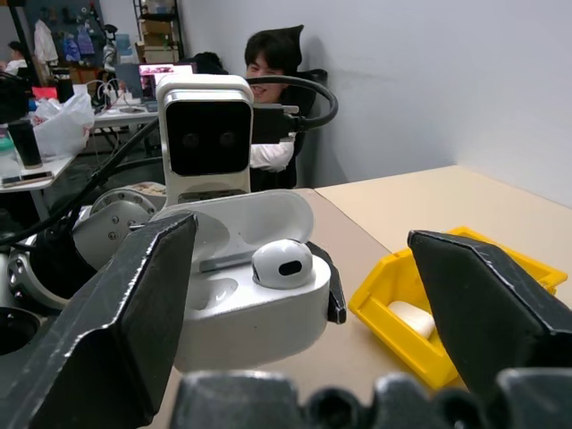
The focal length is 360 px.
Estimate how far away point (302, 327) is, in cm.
10.9
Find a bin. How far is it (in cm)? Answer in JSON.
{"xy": [386, 330], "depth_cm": 32.5}
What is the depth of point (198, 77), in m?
0.17
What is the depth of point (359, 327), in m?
0.37
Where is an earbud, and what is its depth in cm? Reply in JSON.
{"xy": [281, 261], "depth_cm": 10.0}
